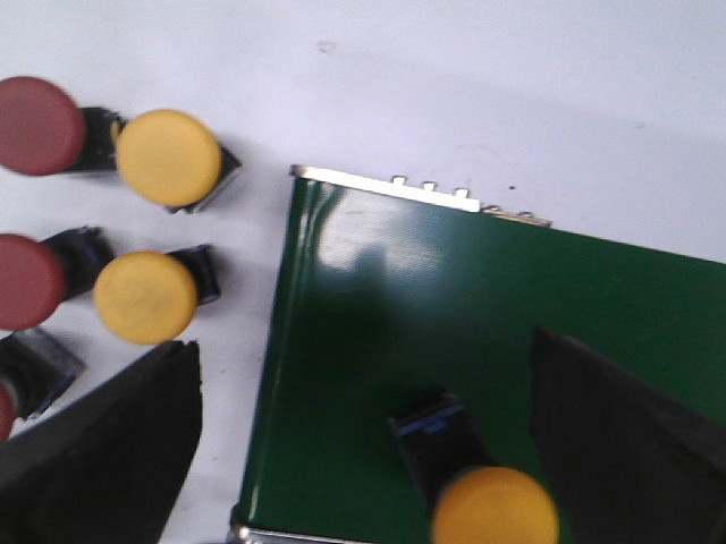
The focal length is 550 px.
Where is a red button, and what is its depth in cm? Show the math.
Location: (41, 119)
Opposite edges: (43, 81), (43, 173)
Size in the image = 173 - 81 = 92 px
Real size ≈ 3.4 cm
Distance from the camera = focal length · real size / size in the image = 550 · 3.4 / 92 = 20.3 cm
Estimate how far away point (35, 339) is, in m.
0.28
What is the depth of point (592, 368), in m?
0.09
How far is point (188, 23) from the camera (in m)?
0.29
